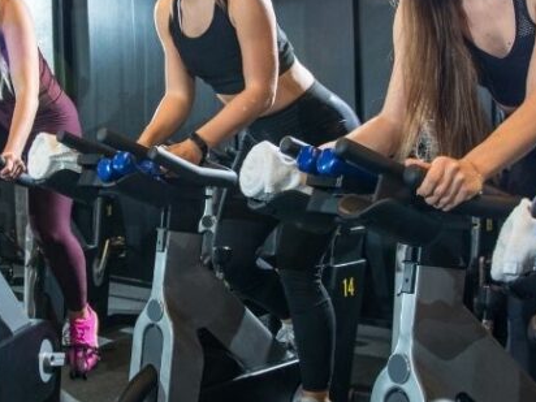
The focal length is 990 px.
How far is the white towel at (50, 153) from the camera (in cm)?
279.9
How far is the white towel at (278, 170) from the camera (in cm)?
197.5
